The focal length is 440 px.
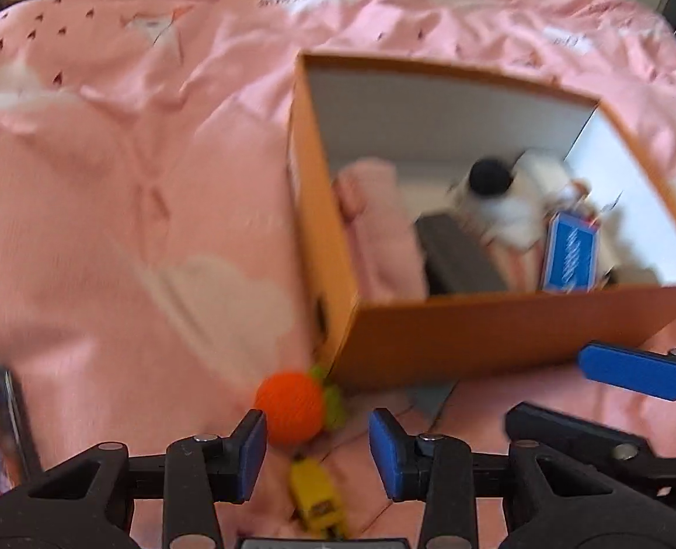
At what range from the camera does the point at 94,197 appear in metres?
0.27

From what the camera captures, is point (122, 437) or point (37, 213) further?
point (37, 213)

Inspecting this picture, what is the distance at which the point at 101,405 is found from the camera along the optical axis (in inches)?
5.70

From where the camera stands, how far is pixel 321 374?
242mm

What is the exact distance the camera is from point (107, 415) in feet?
0.47

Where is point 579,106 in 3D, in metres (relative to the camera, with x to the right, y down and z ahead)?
(0.235, -0.169, 0.356)

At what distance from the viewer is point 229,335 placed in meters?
0.27

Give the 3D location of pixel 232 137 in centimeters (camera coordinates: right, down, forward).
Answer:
(-9.3, -12.3, 36.7)

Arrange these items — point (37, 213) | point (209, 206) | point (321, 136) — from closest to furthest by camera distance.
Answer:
1. point (37, 213)
2. point (209, 206)
3. point (321, 136)

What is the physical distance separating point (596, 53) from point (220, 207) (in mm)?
793

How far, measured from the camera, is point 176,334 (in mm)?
218

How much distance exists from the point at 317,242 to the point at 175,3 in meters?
0.46

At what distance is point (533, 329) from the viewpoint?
0.23 m

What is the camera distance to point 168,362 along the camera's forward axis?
0.19m

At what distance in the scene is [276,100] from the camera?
40.3 centimetres

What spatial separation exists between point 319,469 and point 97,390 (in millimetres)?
128

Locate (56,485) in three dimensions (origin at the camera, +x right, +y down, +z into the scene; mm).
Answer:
(-58, 42, 68)

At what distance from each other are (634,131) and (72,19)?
64.5cm

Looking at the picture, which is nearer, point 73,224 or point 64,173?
point 73,224

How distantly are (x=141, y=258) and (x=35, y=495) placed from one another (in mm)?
249

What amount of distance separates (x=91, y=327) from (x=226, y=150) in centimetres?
23.2

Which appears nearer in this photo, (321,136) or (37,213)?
(37,213)

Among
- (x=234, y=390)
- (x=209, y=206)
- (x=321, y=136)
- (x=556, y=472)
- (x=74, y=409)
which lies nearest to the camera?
(x=556, y=472)
